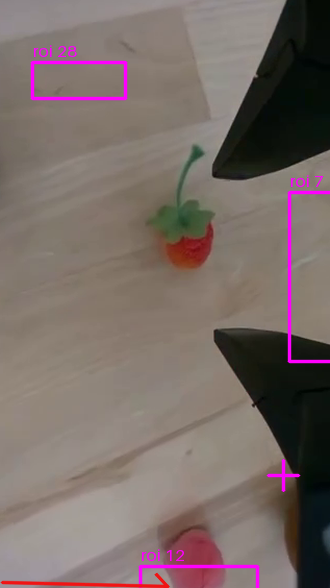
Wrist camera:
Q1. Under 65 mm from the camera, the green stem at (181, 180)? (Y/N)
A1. N

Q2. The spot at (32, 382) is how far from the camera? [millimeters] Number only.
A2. 154

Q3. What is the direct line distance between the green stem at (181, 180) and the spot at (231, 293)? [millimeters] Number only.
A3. 61

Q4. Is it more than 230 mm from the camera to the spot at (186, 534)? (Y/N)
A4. N

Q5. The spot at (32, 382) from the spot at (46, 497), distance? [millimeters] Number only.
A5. 59

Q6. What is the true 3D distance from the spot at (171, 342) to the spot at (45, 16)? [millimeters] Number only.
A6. 149

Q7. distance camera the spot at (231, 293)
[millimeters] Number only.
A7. 171

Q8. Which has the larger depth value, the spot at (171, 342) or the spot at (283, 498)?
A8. spot at (283, 498)

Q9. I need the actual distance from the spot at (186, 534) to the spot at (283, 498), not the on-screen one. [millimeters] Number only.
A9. 62

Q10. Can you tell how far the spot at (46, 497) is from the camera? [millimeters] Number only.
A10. 164

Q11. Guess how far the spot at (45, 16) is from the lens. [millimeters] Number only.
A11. 132

